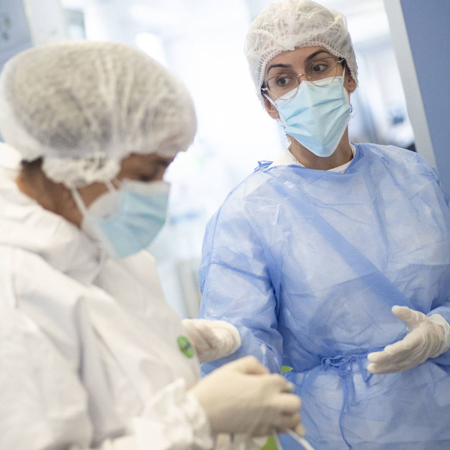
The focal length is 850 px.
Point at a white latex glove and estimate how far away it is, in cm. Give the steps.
Location: (247, 399)
Endpoints: (191, 387), (299, 410)
Size in the image = √((299 − 191)² + (410 − 387)²) = 110 px
Actual size ≈ 12.9 cm
Depth = focal length × actual size ÷ size in the image = 850 × 12.9 ÷ 110 = 99.7 cm
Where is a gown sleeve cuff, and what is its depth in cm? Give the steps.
Location: (173, 421)
Endpoints: (134, 418), (209, 424)
Size in the image = √((209 − 134)² + (424 − 418)²) = 75 px
Actual size ≈ 8.3 cm
Depth = focal length × actual size ÷ size in the image = 850 × 8.3 ÷ 75 = 94.1 cm
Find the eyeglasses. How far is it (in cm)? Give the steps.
Location: (312, 74)
Endpoints: (263, 91), (343, 61)
Size in the image = √((343 − 263)² + (91 − 61)²) = 85 px
Actual size ≈ 14.8 cm
Depth = focal length × actual size ÷ size in the image = 850 × 14.8 ÷ 85 = 148.0 cm
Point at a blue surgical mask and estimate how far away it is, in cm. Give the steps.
Location: (127, 214)
Endpoints: (81, 229), (167, 202)
Size in the image = √((167 − 81)² + (229 − 202)²) = 90 px
Actual size ≈ 10.9 cm
Depth = focal length × actual size ÷ size in the image = 850 × 10.9 ÷ 90 = 102.9 cm
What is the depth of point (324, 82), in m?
1.453
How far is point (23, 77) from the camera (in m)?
0.963
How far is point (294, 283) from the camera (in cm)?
137.0
